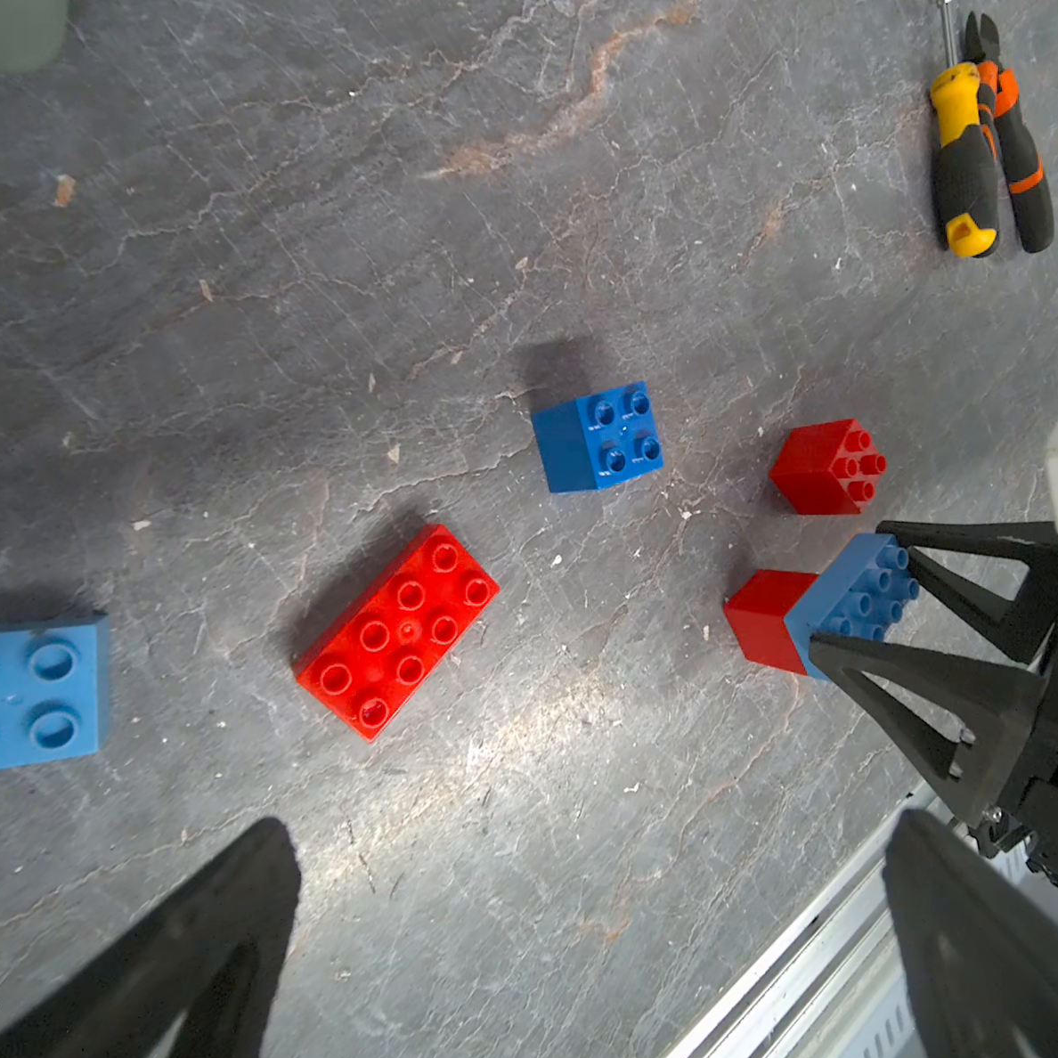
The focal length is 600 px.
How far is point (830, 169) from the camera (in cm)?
34.4
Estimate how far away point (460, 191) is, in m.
0.229
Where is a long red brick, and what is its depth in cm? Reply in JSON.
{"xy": [394, 630], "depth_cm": 19.7}
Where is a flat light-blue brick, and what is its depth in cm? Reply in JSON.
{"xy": [17, 692], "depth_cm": 14.9}
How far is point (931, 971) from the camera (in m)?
0.084
